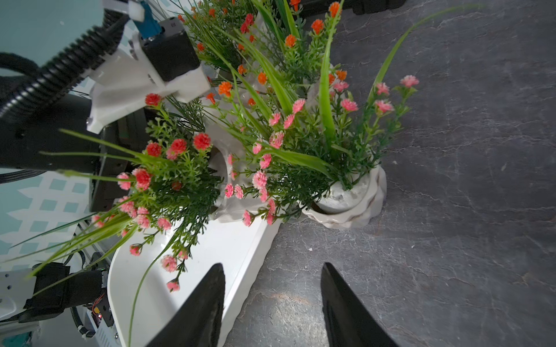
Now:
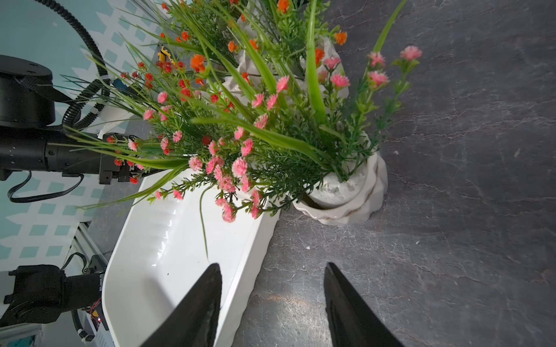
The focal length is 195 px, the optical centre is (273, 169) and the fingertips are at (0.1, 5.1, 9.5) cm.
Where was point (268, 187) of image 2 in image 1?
[282, 196]
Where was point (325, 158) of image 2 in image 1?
[333, 169]
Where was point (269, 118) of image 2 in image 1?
[285, 136]
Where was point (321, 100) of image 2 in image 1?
[331, 119]
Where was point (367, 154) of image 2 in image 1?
[370, 167]
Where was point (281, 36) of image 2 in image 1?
[287, 64]
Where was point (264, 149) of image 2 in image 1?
[279, 162]
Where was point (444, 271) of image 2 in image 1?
[437, 273]
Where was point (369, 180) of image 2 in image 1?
[371, 189]
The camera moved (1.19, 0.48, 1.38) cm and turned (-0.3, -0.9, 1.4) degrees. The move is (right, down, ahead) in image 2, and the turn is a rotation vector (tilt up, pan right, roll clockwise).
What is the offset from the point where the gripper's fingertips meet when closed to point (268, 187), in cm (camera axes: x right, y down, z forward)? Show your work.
In image 1: (282, 196)
Lens distortion: small
Corrected for the turn = (282, 196) rotated by (0.3, 0.9, -1.4) degrees = (286, 195)
Parallax in x = 286 - 268 = 18 px
Pixels from centre = 286 - 273 = 13 px
Depth = (focal length × move right - pixels from centre × move ahead) / parallax = (195 × 1.19 - 13 × 1.38) / 18 = (232.05 - 17.94) / 18 = 214.11 / 18 = 11.9 cm
Right of the camera = (x - centre x) × depth / focal length = (268 - 273) × 11.9 / 195 = -0.3 cm
Down from the camera = (y - centre y) × depth / focal length = (187 - 169) × 11.9 / 195 = 1.1 cm
From the fingertips = (right, down, depth) - fingertips = (-0.3, 1.1, 11.9) - (0.1, 5.1, 9.5) = (-0.4, -4.0, 2.4) cm
If I closed now, would that point be between the fingertips? no
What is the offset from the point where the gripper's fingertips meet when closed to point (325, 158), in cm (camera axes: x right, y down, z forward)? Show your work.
In image 1: (333, 169)
Lens distortion: small
Corrected for the turn = (333, 169) rotated by (0.3, 0.9, -1.4) degrees = (336, 166)
Parallax in x = 336 - 325 = 11 px
Pixels from centre = 336 - 273 = 63 px
Depth = (focal length × move right - pixels from centre × move ahead) / parallax = (195 × 1.19 - 63 × 1.38) / 11 = (232.05 - 86.94) / 11 = 145.11 / 11 = 13.2 cm
Right of the camera = (x - centre x) × depth / focal length = (325 - 273) × 13.2 / 195 = 3.5 cm
Down from the camera = (y - centre y) × depth / focal length = (158 - 169) × 13.2 / 195 = -0.7 cm
From the fingertips = (right, down, depth) - fingertips = (3.5, -0.7, 13.2) - (0.1, 5.1, 9.5) = (3.4, -5.8, 3.7) cm
If I closed now, would that point be between the fingertips? no
